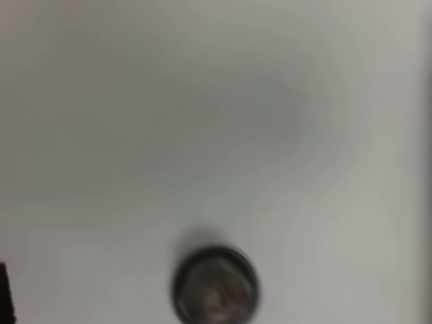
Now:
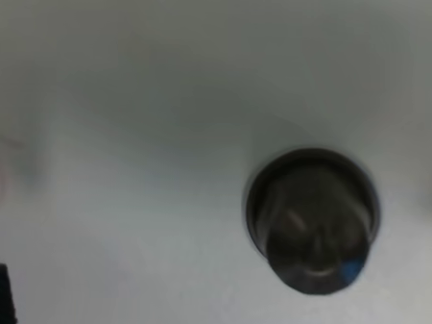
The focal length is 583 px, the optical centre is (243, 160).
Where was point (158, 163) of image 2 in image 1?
[106, 263]
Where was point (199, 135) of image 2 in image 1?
[133, 241]
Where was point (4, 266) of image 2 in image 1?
on the gripper
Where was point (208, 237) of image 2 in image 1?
[142, 313]
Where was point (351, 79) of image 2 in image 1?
[228, 199]
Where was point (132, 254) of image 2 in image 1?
out of view
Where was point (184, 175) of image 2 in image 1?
[124, 270]
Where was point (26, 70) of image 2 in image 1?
[17, 208]
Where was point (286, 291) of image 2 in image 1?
out of view
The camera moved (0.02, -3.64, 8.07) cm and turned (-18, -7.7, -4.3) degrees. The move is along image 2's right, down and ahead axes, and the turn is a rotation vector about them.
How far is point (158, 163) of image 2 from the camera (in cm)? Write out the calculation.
Same point in image 1: (106, 263)
Lens distortion: small
With the camera's turn undone = (106, 263) rotated by (18, 7.7, 4.3) degrees = (187, 71)
Disparity in y = 71 - 163 = -92 px
Pixels from centre = 71 - 160 = -89 px
Depth = (focal length * move down - pixels from centre * move ahead) / disparity = (583 * (-3.64) - (-89) * 8.07) / (-92) = (-2122.12 - (-718.23)) / (-92) = -1403.89 / (-92) = 15.3 cm
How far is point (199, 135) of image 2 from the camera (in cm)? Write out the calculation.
Same point in image 1: (133, 241)
Lens distortion: small
With the camera's turn undone = (133, 241) rotated by (18, 7.7, 4.3) degrees = (214, 51)
Disparity in y = 51 - 135 = -84 px
Pixels from centre = 51 - 160 = -109 px
Depth = (focal length * move down - pixels from centre * move ahead) / disparity = (583 * (-3.64) - (-109) * 8.07) / (-84) = (-2122.12 - (-879.63)) / (-84) = -1242.49 / (-84) = 14.8 cm
